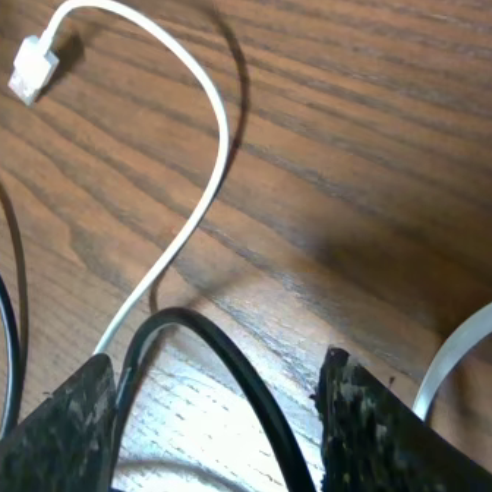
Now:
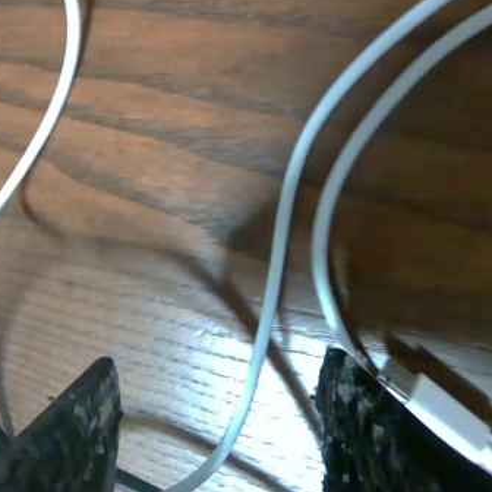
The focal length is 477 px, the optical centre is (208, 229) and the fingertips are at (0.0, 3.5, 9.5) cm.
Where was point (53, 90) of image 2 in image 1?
[195, 202]
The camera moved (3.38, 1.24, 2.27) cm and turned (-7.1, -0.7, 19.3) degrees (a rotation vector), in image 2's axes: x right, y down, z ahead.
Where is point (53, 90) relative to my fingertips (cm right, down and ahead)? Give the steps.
In image 1: (195, 202)
Lens distortion: small
Without the rotation = (195, 202) rotated by (7.1, 0.7, -19.3) degrees = (182, 148)
Shift in x = 182 - 53 = 129 px
Pixels from centre = 182 - 208 = -26 px
Depth = (focal length · move right - pixels from centre · move ahead) / shift = (477 · 3.38 - (-26) · 2.27) / 129 = (1612.26 - (-59.02)) / 129 = 1671.28 / 129 = 13.0 cm
Right of the camera = (x - centre x) · depth / focal length = (53 - 208) · 13.0 / 477 = -4.2 cm
Down from the camera = (y - centre y) · depth / focal length = (90 - 229) · 13.0 / 477 = -3.8 cm
Offset = (right, down, depth) - fingertips = (-4.2, -3.8, 13.0) - (0.0, 3.5, 9.5) = (-4.2, -7.3, 3.5) cm
Would the fingertips close on that exact spot? no
